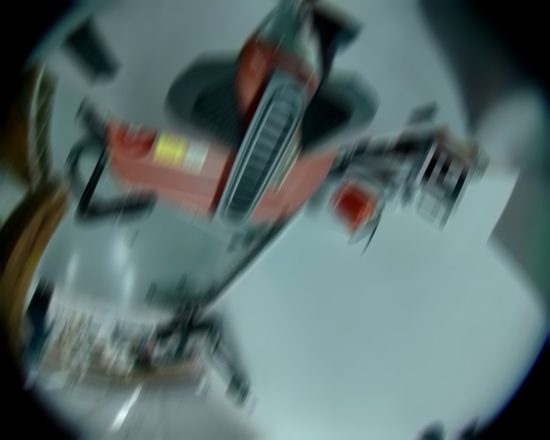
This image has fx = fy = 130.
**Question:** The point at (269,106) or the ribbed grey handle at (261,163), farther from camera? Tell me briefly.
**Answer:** The ribbed grey handle at (261,163), I'd say.

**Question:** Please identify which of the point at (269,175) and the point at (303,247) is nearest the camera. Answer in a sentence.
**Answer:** The point at (269,175) is closer to the camera.

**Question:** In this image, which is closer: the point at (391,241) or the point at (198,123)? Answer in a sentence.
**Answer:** The point at (198,123) is the nearer one.

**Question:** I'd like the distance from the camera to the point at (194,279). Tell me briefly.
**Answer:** Estimated at 99.7 cm.

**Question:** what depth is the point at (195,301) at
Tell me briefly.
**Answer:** 107.8 cm or so.

